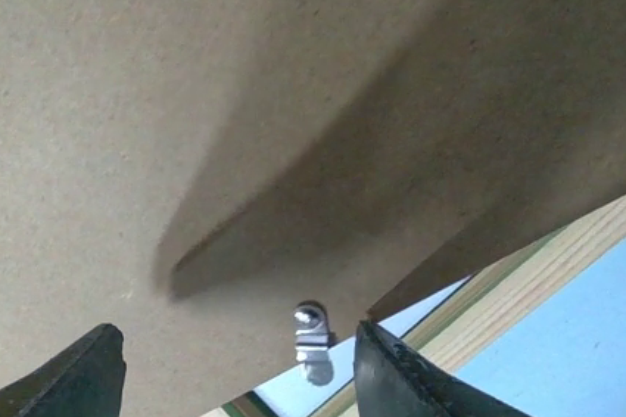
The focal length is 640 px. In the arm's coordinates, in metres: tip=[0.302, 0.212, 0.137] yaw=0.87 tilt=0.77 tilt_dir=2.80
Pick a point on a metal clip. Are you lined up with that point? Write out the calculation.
Metal clip: at (314, 339)
Where the gripper would land if lowered vertically: (247, 325)
Gap right in the picture ~ 0.017 m
Gap up in the picture ~ -0.001 m
Picture right, in the arm's axes = (cos(yaw), sin(yaw)) = (cos(0.87), sin(0.87)) = (0.645, 0.764)
Picture up, in the arm's axes = (-sin(yaw), cos(yaw)) = (-0.764, 0.645)
Move = gap right * picture right + gap up * picture up = 0.017 * (0.645, 0.764) + (-0.001) * (-0.764, 0.645) = (0.012, 0.012) m
New position = tip + move = (0.302, 0.212) + (0.012, 0.012) = (0.314, 0.224) m
Length of the move = sqrt(0.012**2 + 0.012**2) = 0.017 m
Lined up (within 0.02 m)? 0.017 < 0.02, so yes
